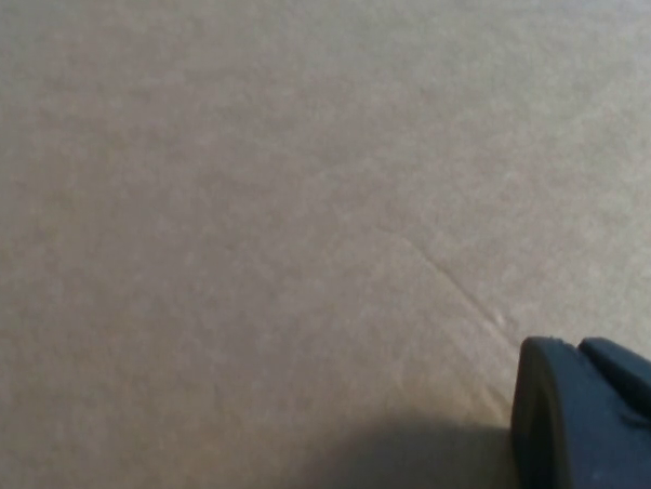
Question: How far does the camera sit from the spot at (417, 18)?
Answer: 0.204 metres

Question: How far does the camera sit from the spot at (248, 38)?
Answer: 0.185 metres

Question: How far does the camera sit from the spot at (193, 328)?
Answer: 0.127 metres

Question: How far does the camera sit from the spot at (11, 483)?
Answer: 0.107 metres

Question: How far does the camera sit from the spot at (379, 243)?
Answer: 0.146 metres

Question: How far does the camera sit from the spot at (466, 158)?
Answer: 0.168 metres

